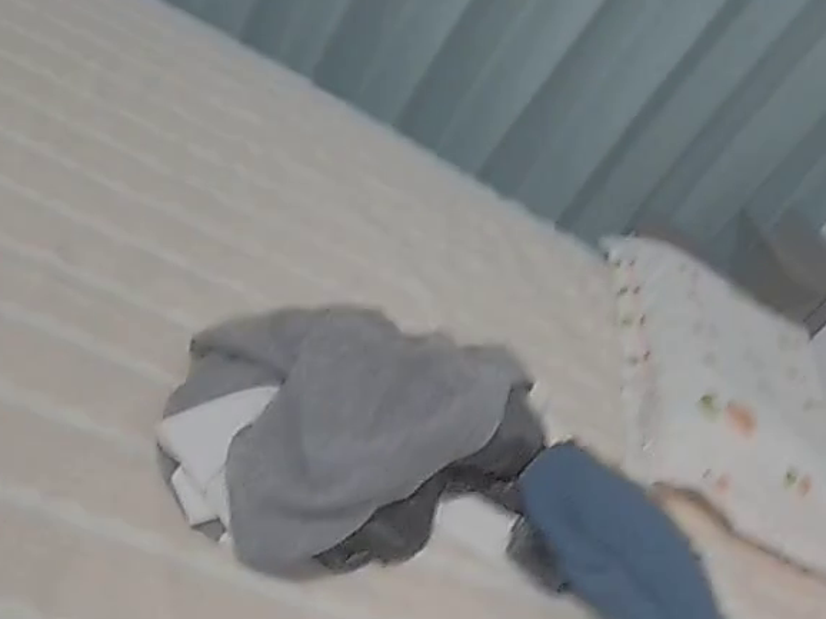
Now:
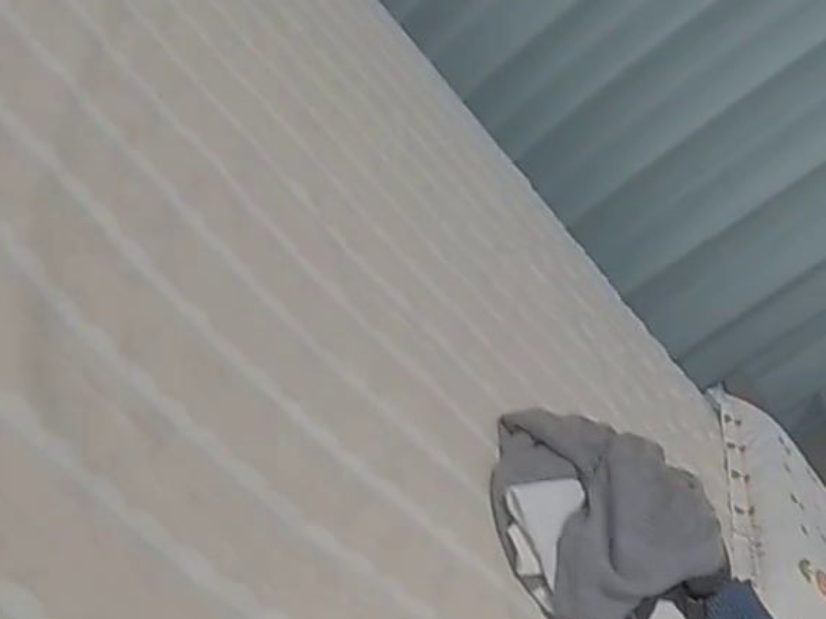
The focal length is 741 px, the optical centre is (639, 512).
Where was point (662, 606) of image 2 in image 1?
[452, 505]
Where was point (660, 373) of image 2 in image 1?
[513, 236]
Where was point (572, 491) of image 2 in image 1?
[254, 400]
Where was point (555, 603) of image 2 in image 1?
[244, 547]
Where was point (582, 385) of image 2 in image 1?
[359, 272]
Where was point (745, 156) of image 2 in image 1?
out of view
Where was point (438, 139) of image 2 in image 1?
[154, 72]
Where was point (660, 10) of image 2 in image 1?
out of view
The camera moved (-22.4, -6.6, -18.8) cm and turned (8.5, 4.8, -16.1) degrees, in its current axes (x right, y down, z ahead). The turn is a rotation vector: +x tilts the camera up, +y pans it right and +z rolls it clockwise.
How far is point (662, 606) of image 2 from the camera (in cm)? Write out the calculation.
In image 1: (452, 505)
Lens distortion: small
With the camera's turn undone = (452, 505) rotated by (-8.5, -4.8, 16.1) degrees = (378, 553)
Shift in x = 378 - 662 = -284 px
Pixels from centre = 378 - 639 = -261 px
Depth = (focal length × move right - pixels from centre × move ahead) / shift = (741 × (-22.4) - (-261) × (-18.8)) / (-284) = (-16598.4 - 4906.8) / (-284) = -21505.2 / (-284) = 75.7 cm
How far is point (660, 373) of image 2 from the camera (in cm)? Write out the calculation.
In image 1: (513, 236)
Lens distortion: too large to triangulate
Depth ≈ 134.5 cm
